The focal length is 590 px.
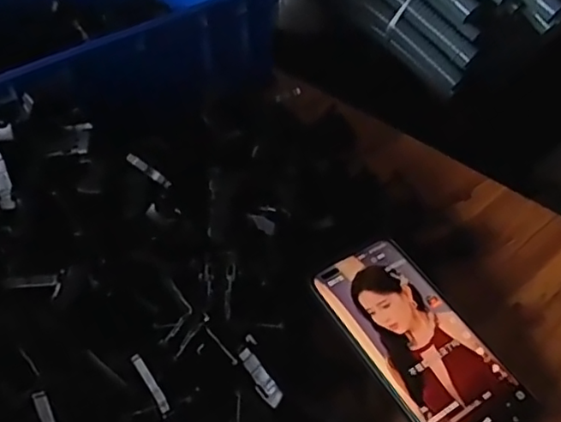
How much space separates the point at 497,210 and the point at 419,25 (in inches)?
13.79

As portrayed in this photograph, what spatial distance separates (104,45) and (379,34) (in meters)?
0.419

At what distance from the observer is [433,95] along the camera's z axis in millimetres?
811

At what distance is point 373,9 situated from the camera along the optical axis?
2.661 feet

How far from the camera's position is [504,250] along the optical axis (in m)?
0.493

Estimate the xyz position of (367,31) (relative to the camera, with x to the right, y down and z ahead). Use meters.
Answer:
(0.125, -0.256, 0.838)

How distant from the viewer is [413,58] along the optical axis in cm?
80.4

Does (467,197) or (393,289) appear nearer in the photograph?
(393,289)

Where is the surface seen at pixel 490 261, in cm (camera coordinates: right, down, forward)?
(17.4, 4.1, 48.7)

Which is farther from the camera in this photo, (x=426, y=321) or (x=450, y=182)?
(x=450, y=182)

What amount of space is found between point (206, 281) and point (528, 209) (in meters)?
0.302

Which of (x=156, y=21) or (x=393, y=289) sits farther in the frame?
(x=156, y=21)

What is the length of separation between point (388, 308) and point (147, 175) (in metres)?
0.196

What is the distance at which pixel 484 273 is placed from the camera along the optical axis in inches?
18.86

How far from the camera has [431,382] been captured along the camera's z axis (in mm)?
382

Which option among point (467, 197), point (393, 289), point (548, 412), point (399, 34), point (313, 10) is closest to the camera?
point (548, 412)

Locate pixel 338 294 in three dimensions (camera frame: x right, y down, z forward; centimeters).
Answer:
(4.1, 5.9, 42.0)

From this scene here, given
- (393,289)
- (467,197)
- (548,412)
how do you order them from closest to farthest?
(548,412), (393,289), (467,197)

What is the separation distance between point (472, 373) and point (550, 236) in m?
0.169

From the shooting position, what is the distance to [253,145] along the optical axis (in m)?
0.499

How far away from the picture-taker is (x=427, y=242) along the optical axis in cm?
49.5

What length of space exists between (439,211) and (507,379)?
0.177 m

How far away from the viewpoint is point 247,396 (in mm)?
366
